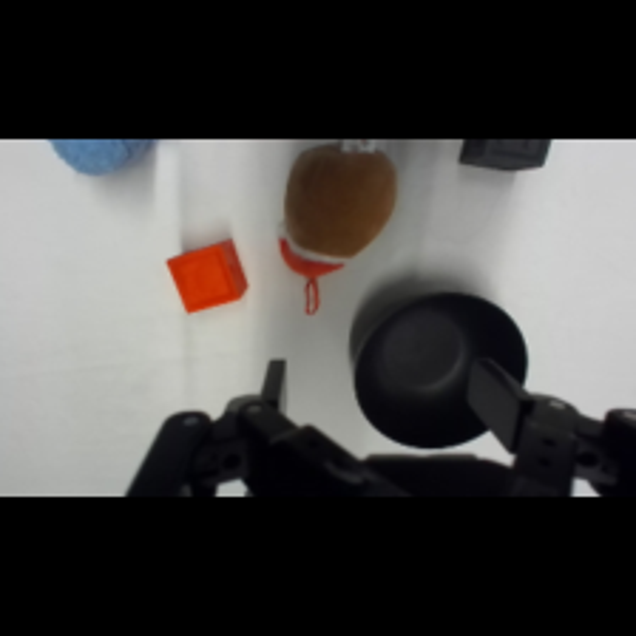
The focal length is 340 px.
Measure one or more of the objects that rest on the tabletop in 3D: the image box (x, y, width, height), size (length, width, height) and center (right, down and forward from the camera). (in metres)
brown plush toy: [281, 139, 117, 176]; [0.159, 0.091, 0.083]; [0.001, -0.084, 0.324] m
orange cube: [168, 241, 79, 71]; [0.060, 0.054, 0.052]; [-0.105, -0.044, 0.350] m

